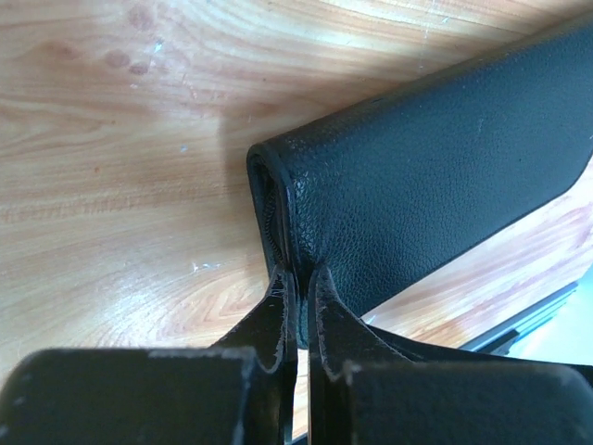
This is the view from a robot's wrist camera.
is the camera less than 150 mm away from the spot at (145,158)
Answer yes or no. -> yes
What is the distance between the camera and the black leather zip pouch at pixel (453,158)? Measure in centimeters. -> I'd say 16.4 cm.
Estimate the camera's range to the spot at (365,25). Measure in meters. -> 0.127 m, roughly.
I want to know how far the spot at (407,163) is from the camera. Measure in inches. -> About 5.8 in.
